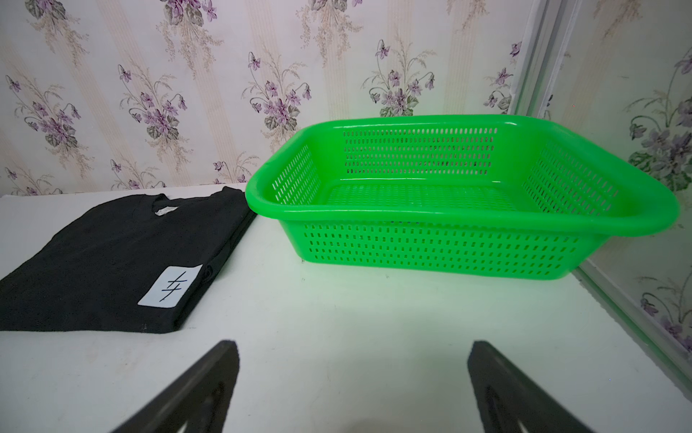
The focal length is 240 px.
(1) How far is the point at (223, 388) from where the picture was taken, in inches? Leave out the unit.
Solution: 3.4
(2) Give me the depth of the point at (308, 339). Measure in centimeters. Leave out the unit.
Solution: 21.9
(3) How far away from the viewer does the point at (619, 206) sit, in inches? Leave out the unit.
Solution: 8.7
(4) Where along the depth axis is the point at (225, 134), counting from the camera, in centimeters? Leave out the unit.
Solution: 47.4
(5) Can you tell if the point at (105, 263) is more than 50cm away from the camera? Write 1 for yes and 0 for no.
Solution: 0
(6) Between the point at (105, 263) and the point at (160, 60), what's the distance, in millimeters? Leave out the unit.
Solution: 326
